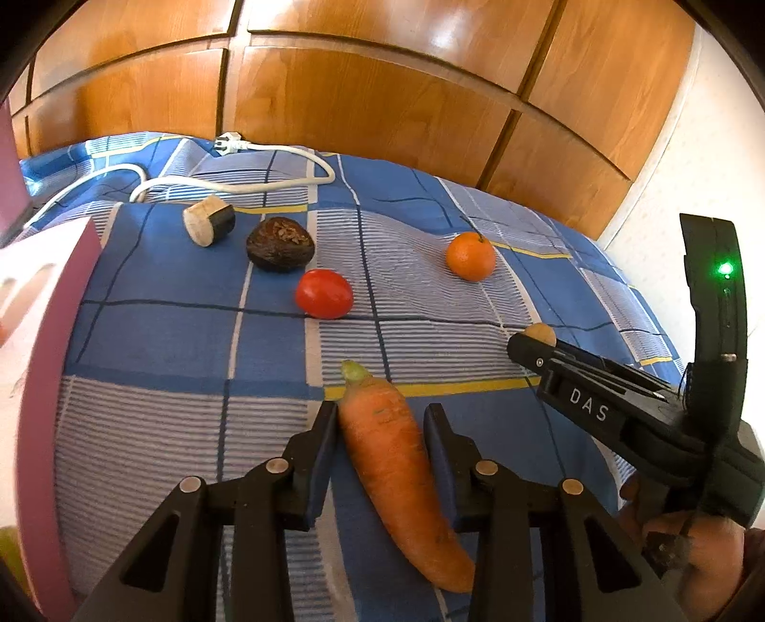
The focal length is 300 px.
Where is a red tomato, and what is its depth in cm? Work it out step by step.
Pixel: (322, 294)
Opposite edges: (298, 282), (351, 306)
Apparent size = sqrt((351 - 298)^2 + (306 - 282)^2) = 58 px
Physical size ≈ 3.1 cm
Depth = focal length * physical size / apparent size = 300 * 3.1 / 58 = 16.0 cm
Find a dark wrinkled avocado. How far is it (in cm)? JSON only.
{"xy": [280, 245], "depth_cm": 16.3}
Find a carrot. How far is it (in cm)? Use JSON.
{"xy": [381, 433], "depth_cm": 10.2}
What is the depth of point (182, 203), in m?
0.177
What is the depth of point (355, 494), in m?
0.104
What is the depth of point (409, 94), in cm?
28.1
